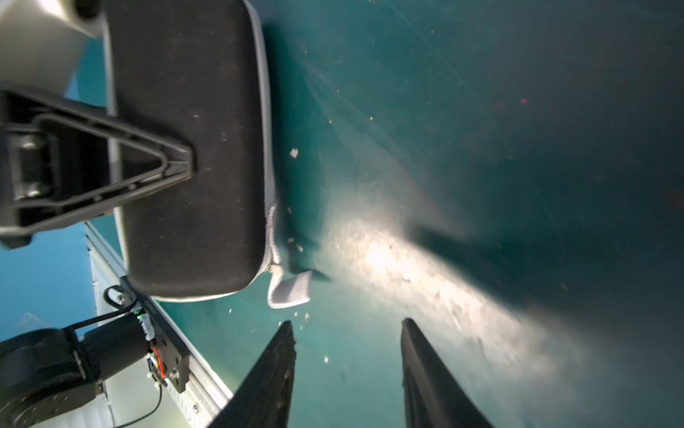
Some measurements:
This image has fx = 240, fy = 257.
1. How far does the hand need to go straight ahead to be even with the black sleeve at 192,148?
Around 7.0 cm
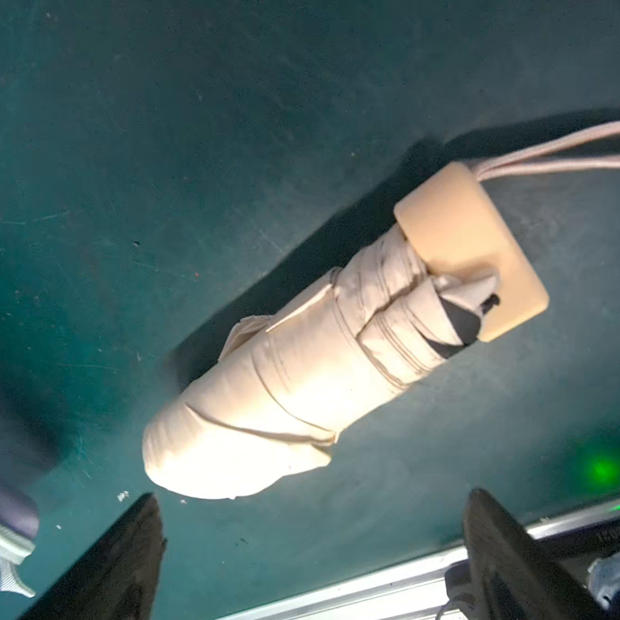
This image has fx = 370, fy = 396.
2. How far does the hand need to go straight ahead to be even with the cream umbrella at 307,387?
Around 4.0 cm
